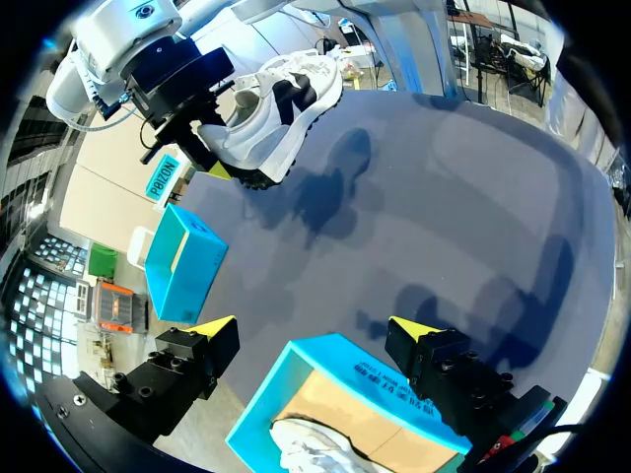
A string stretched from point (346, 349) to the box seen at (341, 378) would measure 10 cm.
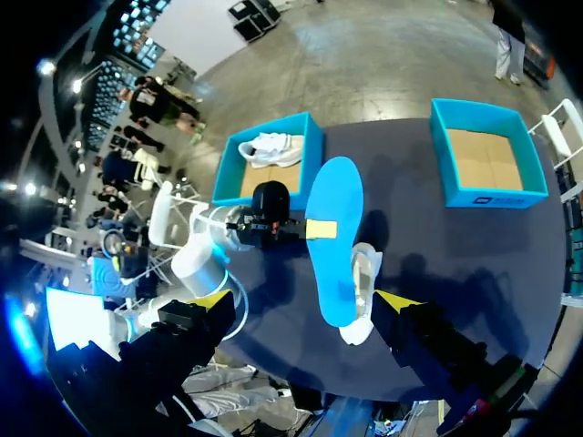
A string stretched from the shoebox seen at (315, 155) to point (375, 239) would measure 33 cm.
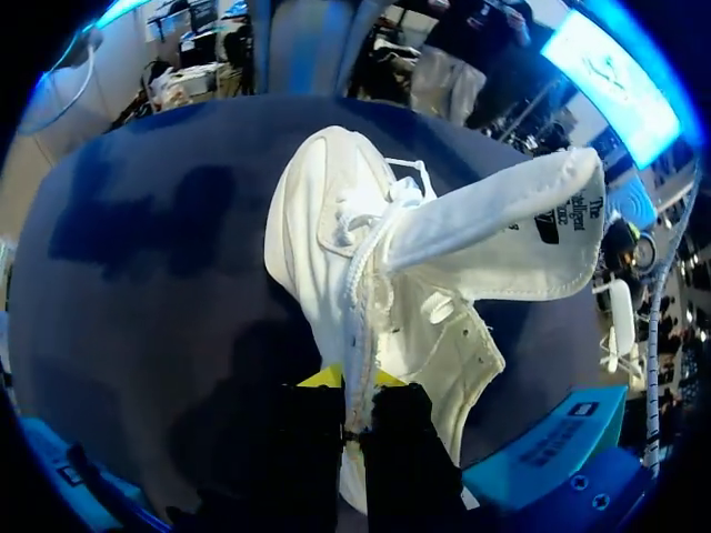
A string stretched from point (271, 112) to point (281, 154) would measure 12 cm.
